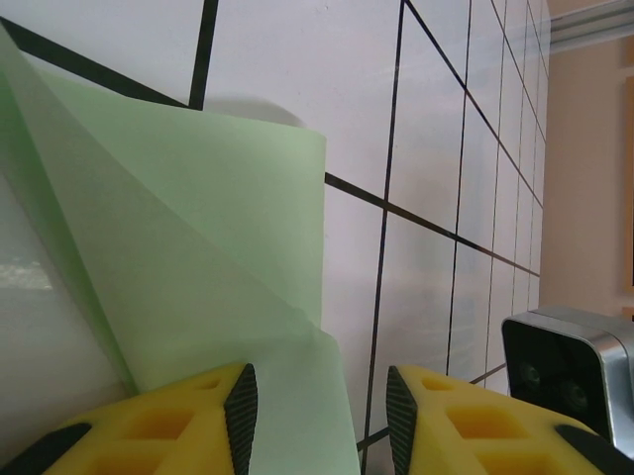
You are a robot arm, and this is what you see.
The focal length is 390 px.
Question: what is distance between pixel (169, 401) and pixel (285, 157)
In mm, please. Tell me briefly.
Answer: A straight line from pixel (169, 401) to pixel (285, 157) would be 72 millimeters long.

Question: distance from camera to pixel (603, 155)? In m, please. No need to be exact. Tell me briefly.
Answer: Relative to the camera, pixel (603, 155) sits at a depth of 0.59 meters.

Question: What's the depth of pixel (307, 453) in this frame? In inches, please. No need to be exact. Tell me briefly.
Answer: Measured from the camera, pixel (307, 453) is 5 inches away.

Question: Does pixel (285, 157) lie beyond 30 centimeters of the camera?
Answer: No.

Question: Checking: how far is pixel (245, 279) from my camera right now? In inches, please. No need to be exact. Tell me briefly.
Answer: Relative to the camera, pixel (245, 279) sits at a depth of 4 inches.

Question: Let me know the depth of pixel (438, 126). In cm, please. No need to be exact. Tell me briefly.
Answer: Pixel (438, 126) lies at roughly 22 centimeters from the camera.

